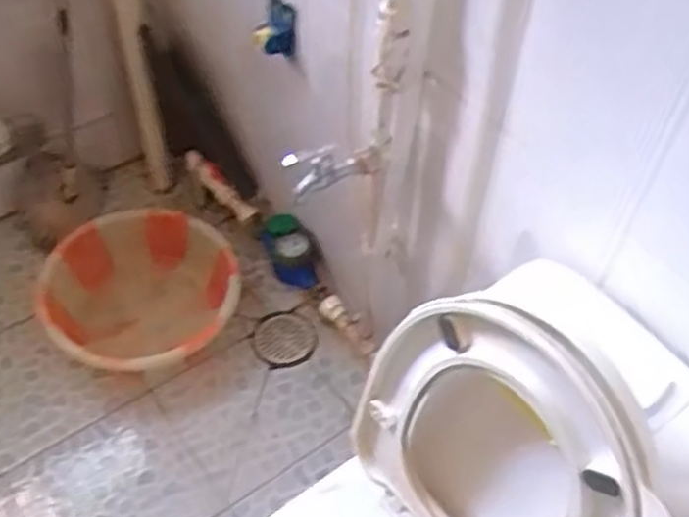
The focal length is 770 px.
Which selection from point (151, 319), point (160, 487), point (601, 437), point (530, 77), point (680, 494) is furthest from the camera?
point (151, 319)

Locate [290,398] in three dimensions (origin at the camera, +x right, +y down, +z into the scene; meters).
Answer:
(-0.110, 0.286, 1.572)

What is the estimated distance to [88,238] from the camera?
5.340 ft

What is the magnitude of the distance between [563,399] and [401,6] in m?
0.517

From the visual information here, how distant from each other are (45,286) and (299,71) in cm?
71.6

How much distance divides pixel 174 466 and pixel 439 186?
75.4 cm

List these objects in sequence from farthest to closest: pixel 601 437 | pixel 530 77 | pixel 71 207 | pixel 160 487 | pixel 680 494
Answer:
pixel 71 207 > pixel 160 487 > pixel 530 77 > pixel 680 494 > pixel 601 437

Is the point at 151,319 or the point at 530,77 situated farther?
the point at 151,319

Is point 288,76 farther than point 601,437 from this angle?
Yes

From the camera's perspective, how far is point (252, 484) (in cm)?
143.8

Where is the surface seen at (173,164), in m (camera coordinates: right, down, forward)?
(-0.420, -0.230, 1.908)

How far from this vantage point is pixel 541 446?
784mm

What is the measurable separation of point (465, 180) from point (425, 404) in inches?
15.08

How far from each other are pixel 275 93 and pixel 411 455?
0.873 metres

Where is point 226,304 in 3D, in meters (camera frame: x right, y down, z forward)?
(-0.238, 0.092, 1.558)

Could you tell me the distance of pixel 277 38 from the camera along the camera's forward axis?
1.274 metres

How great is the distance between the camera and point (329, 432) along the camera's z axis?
150.2 cm

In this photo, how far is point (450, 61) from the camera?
989 mm

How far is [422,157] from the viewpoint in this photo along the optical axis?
3.691 feet

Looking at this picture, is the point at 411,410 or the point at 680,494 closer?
the point at 680,494

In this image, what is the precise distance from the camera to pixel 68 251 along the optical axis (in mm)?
1641

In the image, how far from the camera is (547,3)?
802 millimetres

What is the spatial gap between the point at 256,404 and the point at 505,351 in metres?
0.928
